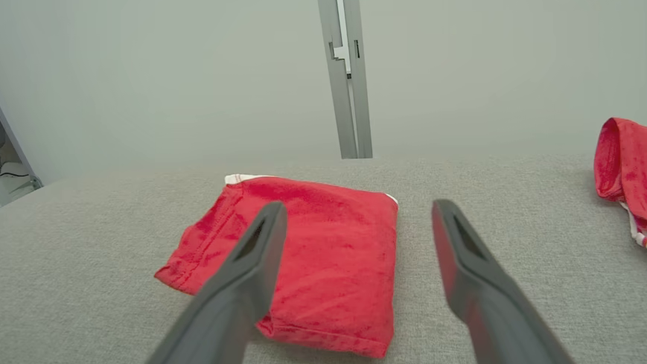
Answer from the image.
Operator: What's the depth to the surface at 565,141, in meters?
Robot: The surface at 565,141 sits about 0.729 m away.
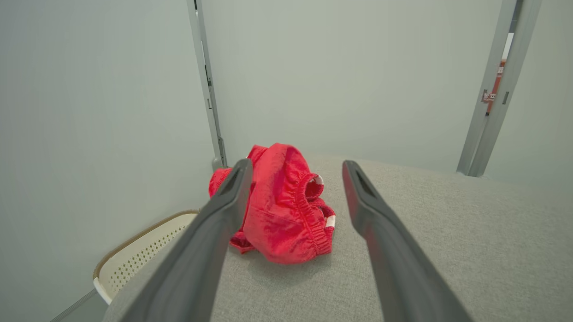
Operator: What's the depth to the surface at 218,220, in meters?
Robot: The surface at 218,220 sits about 0.076 m away.
